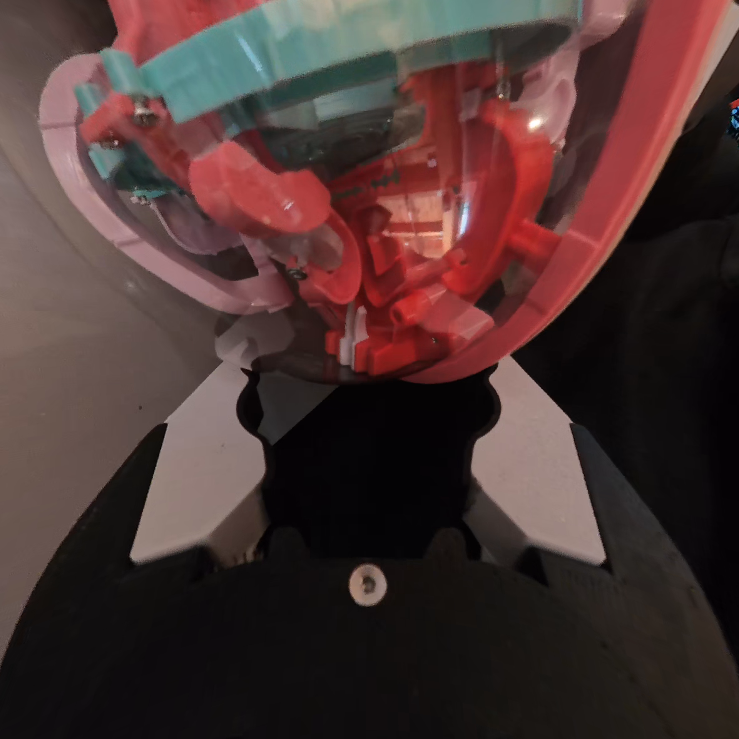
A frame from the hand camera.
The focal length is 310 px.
Which one's further back, pixel (734, 41) or the maze ball seen at (360, 200)?

pixel (734, 41)

Which one's further back, pixel (688, 503) or pixel (622, 385)?

pixel (622, 385)

Which one's further back, pixel (470, 242) or pixel (211, 371)?

pixel (211, 371)

Which one's further back, pixel (726, 553) or pixel (543, 250)?

pixel (726, 553)

If you stretched a string from pixel (470, 242) straight to pixel (688, 503), how long would it be? Answer in cm. No need to be exact. Leave out the unit.

17

